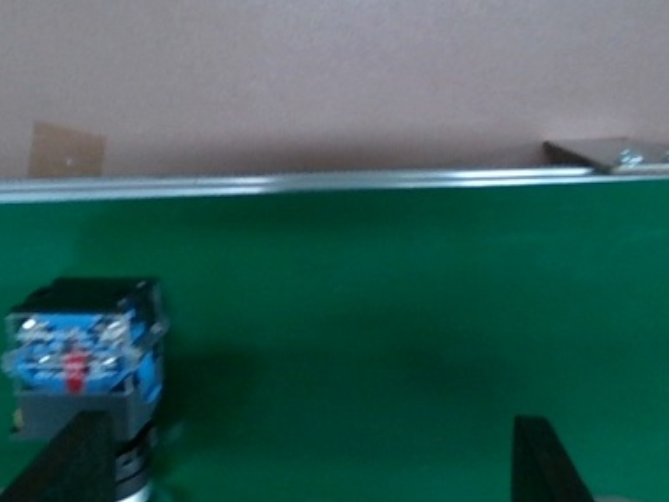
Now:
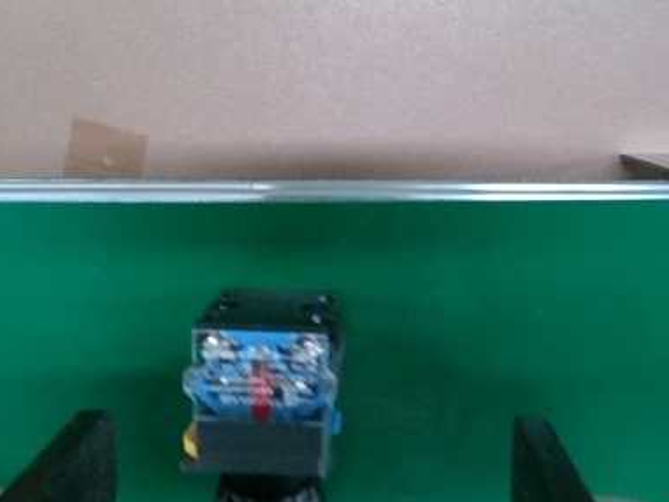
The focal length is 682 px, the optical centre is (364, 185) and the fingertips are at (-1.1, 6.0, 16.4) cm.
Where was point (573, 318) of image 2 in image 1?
[487, 292]
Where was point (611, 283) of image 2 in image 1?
[519, 259]
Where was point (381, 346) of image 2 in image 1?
[312, 321]
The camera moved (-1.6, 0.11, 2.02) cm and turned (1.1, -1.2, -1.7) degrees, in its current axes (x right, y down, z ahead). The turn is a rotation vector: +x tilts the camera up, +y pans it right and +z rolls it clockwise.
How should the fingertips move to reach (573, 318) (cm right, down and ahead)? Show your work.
Match in image 1: (487, 292)
Lens distortion: small
With the camera's turn undone = (487, 292) rotated by (-1.1, 1.2, 1.7) degrees = (499, 310)
Disparity in x = 499 - 573 = -74 px
Pixels from centre = 499 - 364 = 135 px
Depth = (focal length * move right - pixels from centre * move ahead) / disparity = (682 * (-1.6) - 135 * 2.02) / (-74) = (-1091.2 - 272.7) / (-74) = -1363.9 / (-74) = 18.4 cm
Right of the camera = (x - centre x) * depth / focal length = (573 - 364) * 18.4 / 682 = 5.6 cm
Down from the camera = (y - centre y) * depth / focal length = (318 - 185) * 18.4 / 682 = 3.6 cm
Offset = (right, down, depth) - fingertips = (5.6, 3.6, 18.4) - (-1.1, 6.0, 16.4) = (6.7, -2.4, 2.0) cm
Between the fingers? no
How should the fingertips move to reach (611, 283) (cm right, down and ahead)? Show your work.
Match in image 1: (519, 259)
Lens distortion: small
With the camera's turn undone = (519, 259) rotated by (-1.1, 1.2, 1.7) degrees = (532, 277)
Disparity in x = 532 - 611 = -79 px
Pixels from centre = 532 - 364 = 168 px
Depth = (focal length * move right - pixels from centre * move ahead) / disparity = (682 * (-1.6) - 168 * 2.02) / (-79) = (-1091.2 - 339.36) / (-79) = -1430.56 / (-79) = 18.1 cm
Right of the camera = (x - centre x) * depth / focal length = (611 - 364) * 18.1 / 682 = 6.6 cm
Down from the camera = (y - centre y) * depth / focal length = (283 - 185) * 18.1 / 682 = 2.6 cm
Offset = (right, down, depth) - fingertips = (6.6, 2.6, 18.1) - (-1.1, 6.0, 16.4) = (7.7, -3.4, 1.7) cm
Between the fingers? no
